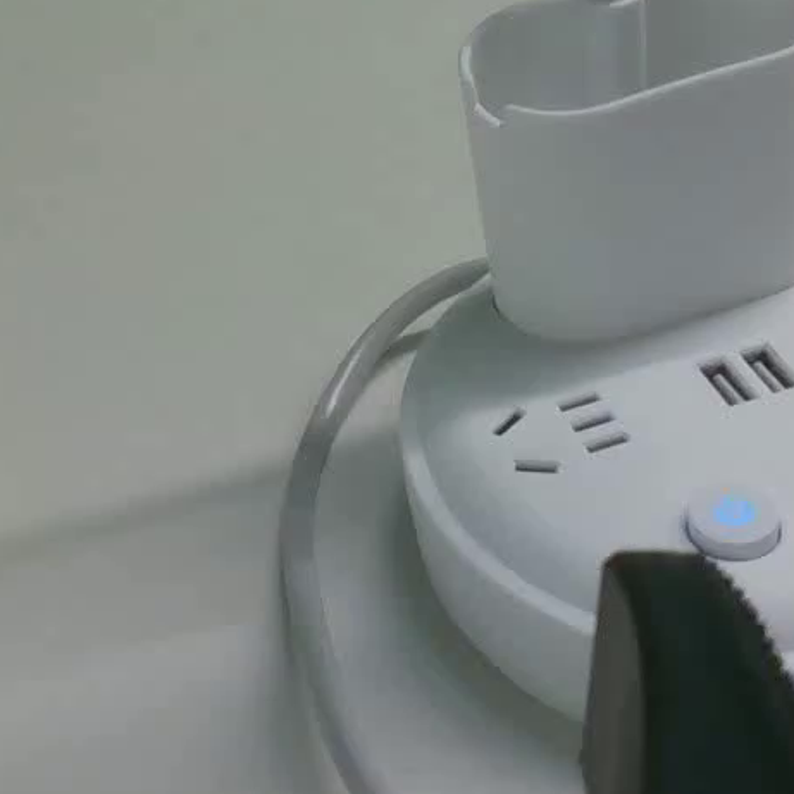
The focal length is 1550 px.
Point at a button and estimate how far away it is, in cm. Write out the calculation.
Location: (731, 522)
Endpoints: (686, 525), (781, 525)
Span in the image = 781 - 686 = 95 px
Real span ≈ 1.6 cm
Distance from the camera = focal length × real span / span in the image = 1550 × 1.6 / 95 = 26.1 cm
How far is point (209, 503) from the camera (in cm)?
35.7
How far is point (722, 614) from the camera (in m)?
0.104
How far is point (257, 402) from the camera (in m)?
0.382
